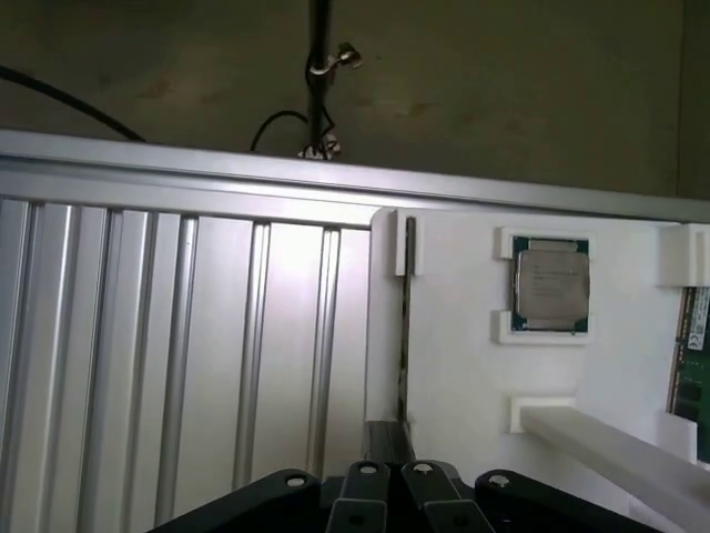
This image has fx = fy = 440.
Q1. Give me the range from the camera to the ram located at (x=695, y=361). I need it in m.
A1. The ram located at (x=695, y=361) appears at a camera distance of 0.248 m.

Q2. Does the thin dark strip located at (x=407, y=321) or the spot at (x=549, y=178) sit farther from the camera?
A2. Between the thin dark strip located at (x=407, y=321) and the spot at (x=549, y=178), the one lying at greater depth is the spot at (x=549, y=178).

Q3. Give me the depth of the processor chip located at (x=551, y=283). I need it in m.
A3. Seen from the camera, the processor chip located at (x=551, y=283) lies at a depth of 0.240 m.

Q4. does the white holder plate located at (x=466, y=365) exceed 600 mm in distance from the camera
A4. no

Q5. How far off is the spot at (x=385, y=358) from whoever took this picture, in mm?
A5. Looking through the camera, the spot at (x=385, y=358) is about 242 mm away.

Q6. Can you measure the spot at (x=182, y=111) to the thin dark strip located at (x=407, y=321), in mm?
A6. Straight-line distance, the spot at (x=182, y=111) to the thin dark strip located at (x=407, y=321): 1072 mm.

